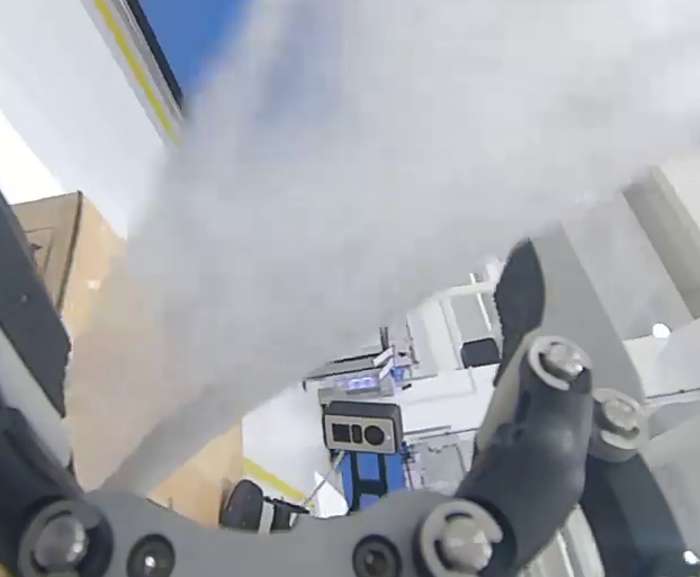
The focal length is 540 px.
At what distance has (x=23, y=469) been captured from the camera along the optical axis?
6.8 cm

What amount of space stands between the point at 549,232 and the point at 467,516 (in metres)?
0.06

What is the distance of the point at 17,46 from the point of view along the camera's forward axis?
4.471 ft

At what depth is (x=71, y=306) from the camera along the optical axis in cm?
22.5

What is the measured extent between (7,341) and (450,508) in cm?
6.7

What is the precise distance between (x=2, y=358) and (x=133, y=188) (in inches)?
87.79

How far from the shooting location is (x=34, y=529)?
0.06 meters

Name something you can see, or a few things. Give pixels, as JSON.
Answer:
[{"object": "tape", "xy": [433, 39]}]

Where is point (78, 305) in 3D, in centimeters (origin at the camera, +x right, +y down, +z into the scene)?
(-12.1, 0.9, 23.1)

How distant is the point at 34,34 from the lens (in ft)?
4.75

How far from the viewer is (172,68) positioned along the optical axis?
2434 millimetres

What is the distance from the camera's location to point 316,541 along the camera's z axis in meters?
0.07

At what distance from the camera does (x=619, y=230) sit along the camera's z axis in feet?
19.16

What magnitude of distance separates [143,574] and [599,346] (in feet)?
0.25

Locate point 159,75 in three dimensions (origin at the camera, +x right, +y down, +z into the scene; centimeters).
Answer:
(-96.3, -107.8, 252.1)
